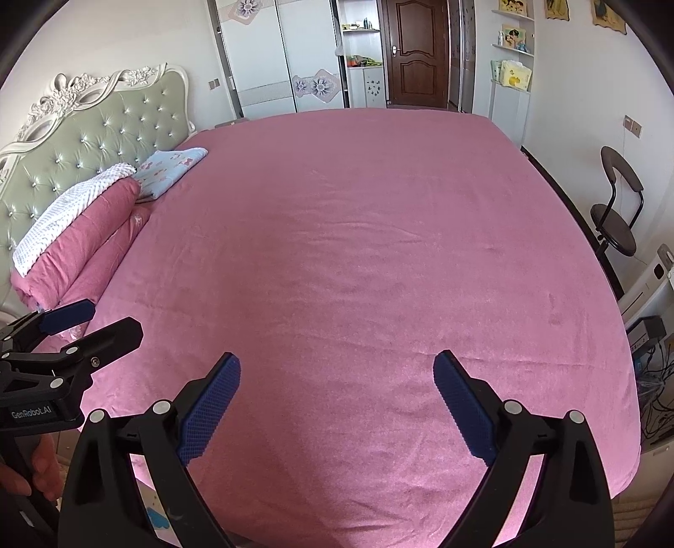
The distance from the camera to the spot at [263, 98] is 205.3 centimetres.
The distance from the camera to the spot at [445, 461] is 29.6 centimetres.
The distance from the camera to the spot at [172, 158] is 112.2 centimetres.
